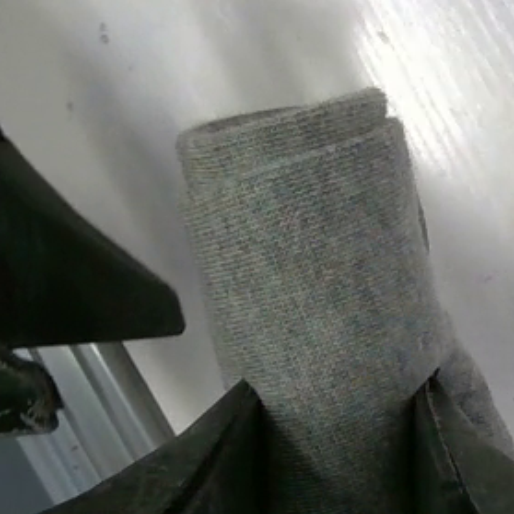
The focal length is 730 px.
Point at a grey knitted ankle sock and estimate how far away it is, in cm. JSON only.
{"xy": [328, 319], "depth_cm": 11.8}
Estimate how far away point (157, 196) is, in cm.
34.3
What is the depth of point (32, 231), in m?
0.199
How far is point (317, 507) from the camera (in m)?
0.124
